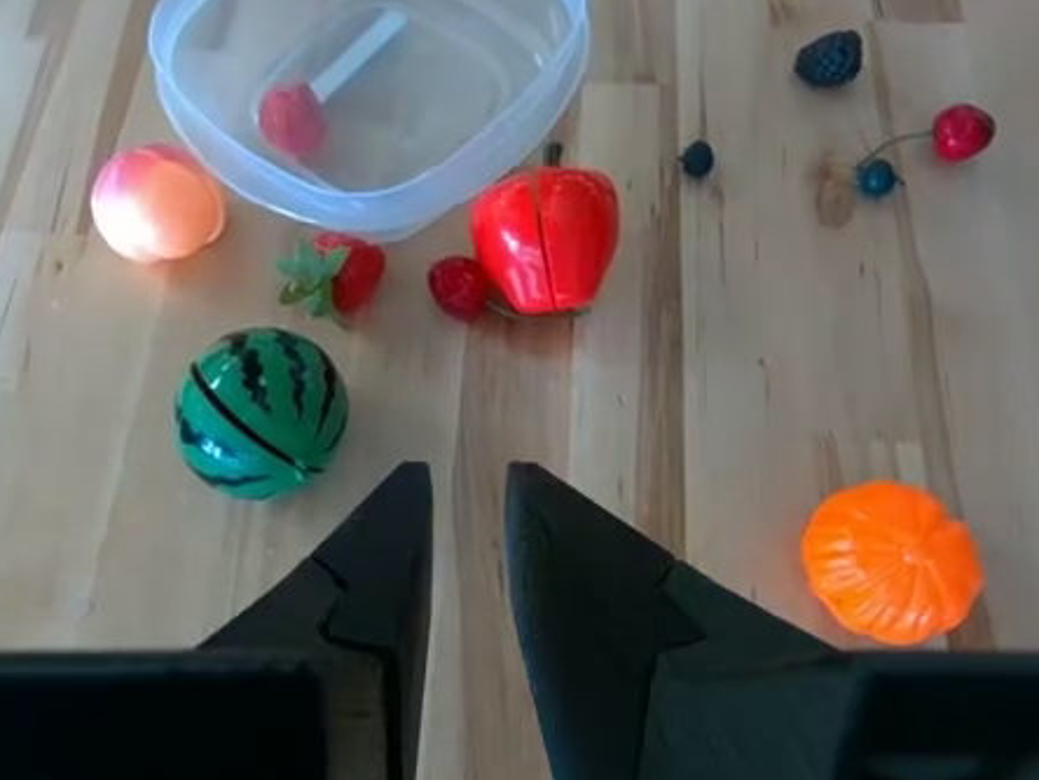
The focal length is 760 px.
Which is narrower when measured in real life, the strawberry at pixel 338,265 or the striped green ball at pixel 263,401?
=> the strawberry
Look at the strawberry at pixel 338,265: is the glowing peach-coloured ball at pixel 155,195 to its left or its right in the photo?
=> left
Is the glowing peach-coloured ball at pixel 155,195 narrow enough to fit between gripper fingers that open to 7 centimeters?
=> yes
